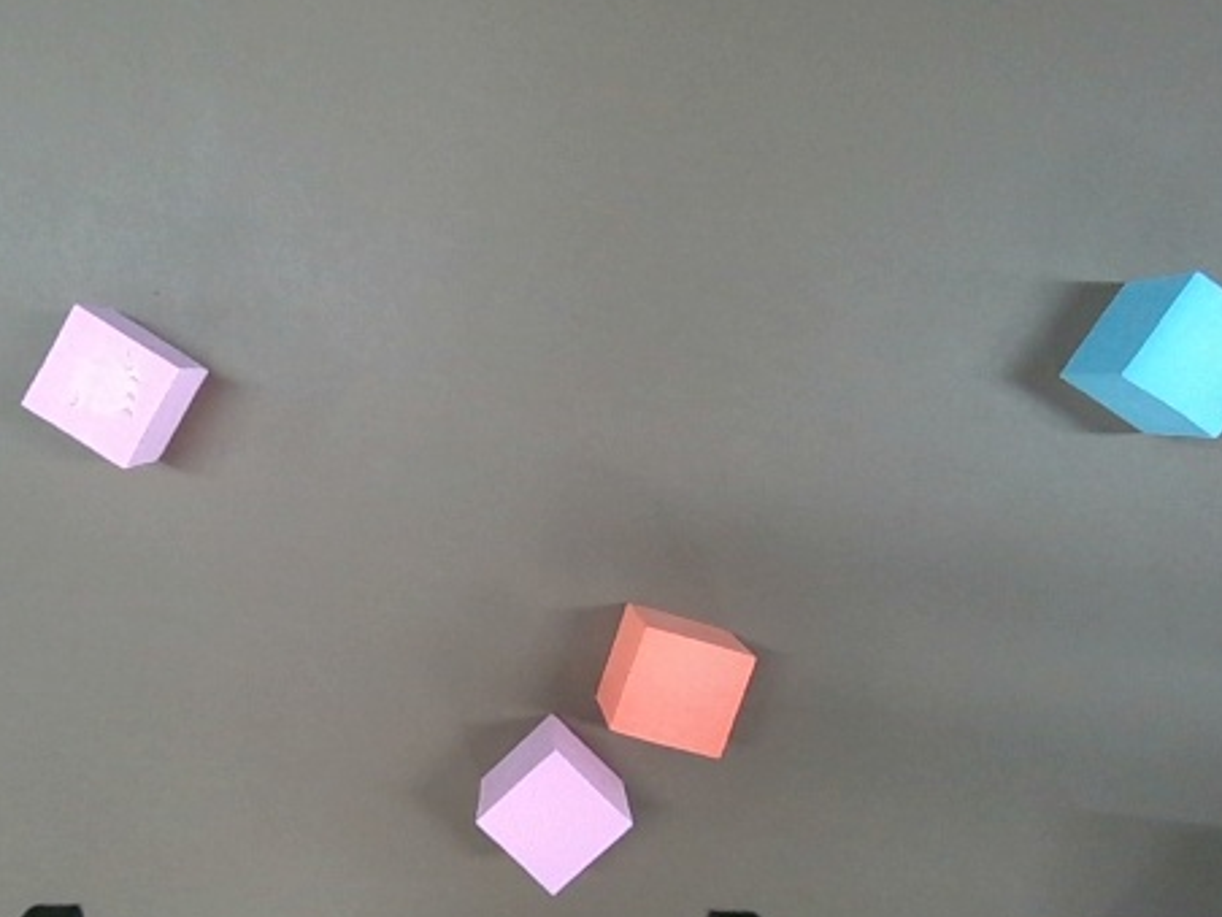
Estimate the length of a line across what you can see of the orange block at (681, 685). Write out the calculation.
Physical span ≈ 7.5 cm
Edges: (607, 662), (742, 704)
Apparent span = √((742 − 607)² + (704 − 662)²) = 141 px
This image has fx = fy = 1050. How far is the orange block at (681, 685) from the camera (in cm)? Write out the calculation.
Distance from the camera = focal length × physical span / apparent span = 1050 × 7.5 / 141 = 55.9 cm
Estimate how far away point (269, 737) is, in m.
0.626
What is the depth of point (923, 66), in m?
0.552
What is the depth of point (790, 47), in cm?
55.2
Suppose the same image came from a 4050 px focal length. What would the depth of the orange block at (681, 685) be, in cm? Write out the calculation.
Distance from the camera = focal length × physical span / apparent span = 4050 × 7.5 / 141 = 215.4 cm
